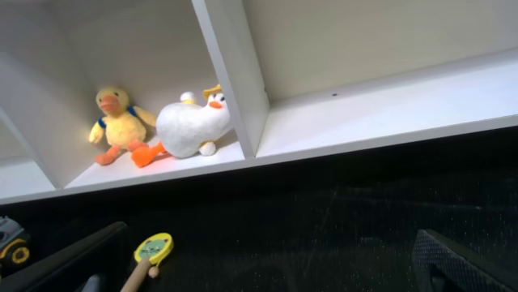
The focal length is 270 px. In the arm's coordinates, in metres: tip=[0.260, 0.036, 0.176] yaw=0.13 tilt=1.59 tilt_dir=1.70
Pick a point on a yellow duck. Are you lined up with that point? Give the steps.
Yellow duck: pixel (117, 122)
Going straight down, the gripper lands: below the picture
Offset right in the picture ≈ -0.262 m
Offset up in the picture ≈ 0.340 m
Picture right, in the arm's axes = (cos(yaw), sin(yaw)) = (cos(0.13), sin(0.13)) = (0.992, 0.130)
Picture up, in the arm's axes = (-sin(yaw), cos(yaw)) = (-0.130, 0.992)
Move = offset right · picture right + offset up · picture up = -0.262 · (0.992, 0.130) + 0.340 · (-0.130, 0.992) = (-0.304, 0.303) m
Goal = tip + move = (0.260, 0.036) + (-0.304, 0.303) = (-0.044, 0.339) m
Length of the move = √((-0.304)² + 0.303²) = 0.429 m
Lined up (within 0.02 m)? 0.429 ≥ 0.02, so no
